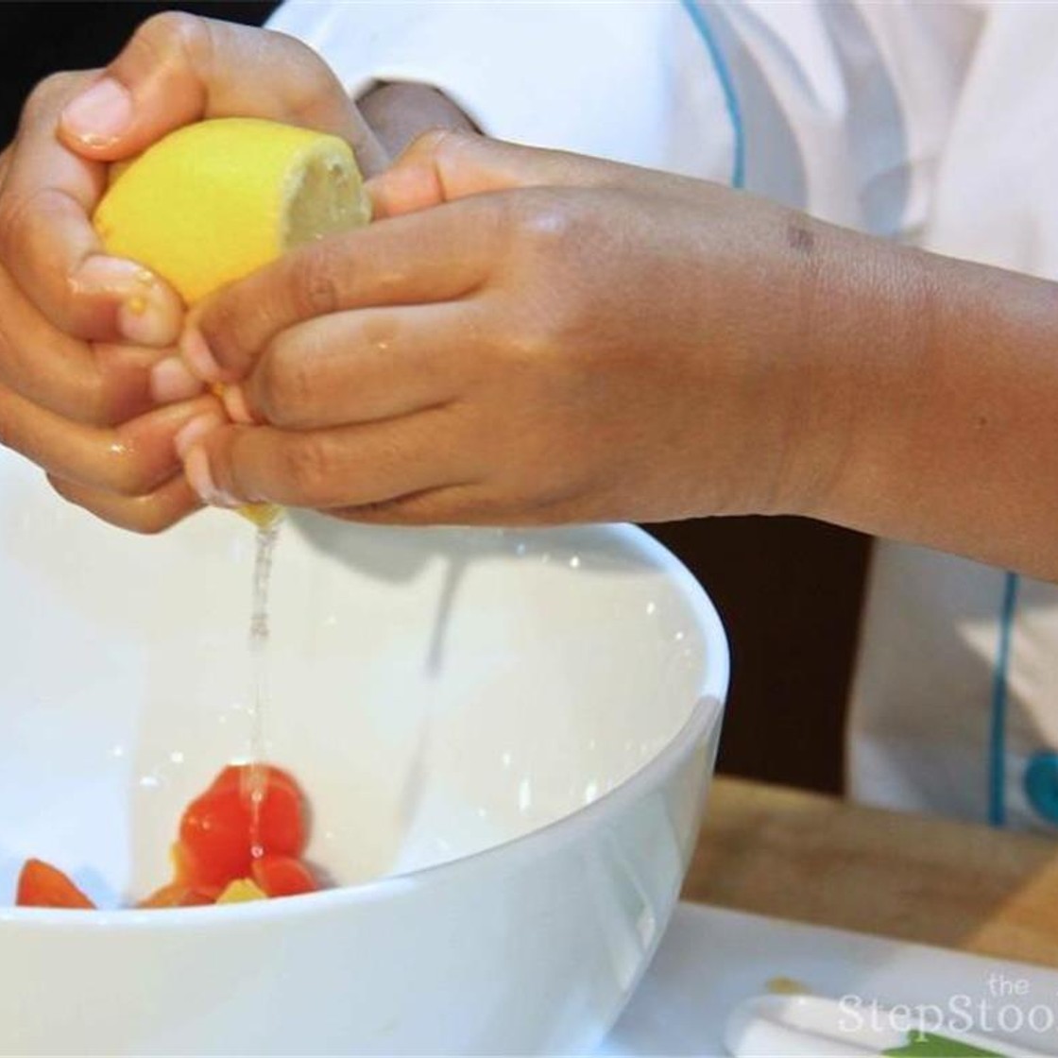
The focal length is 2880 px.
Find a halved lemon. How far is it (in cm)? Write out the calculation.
Location: (230, 205)
Edges: (114, 253), (349, 153)
Size in the image = √((349 − 114)² + (253 − 153)²) = 255 px
Actual size ≈ 5.3 cm
Depth = focal length × actual size / size in the image = 2880 × 5.3 / 255 = 59.9 cm
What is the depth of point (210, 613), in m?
0.715
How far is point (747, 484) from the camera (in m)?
0.598
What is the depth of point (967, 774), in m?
0.857
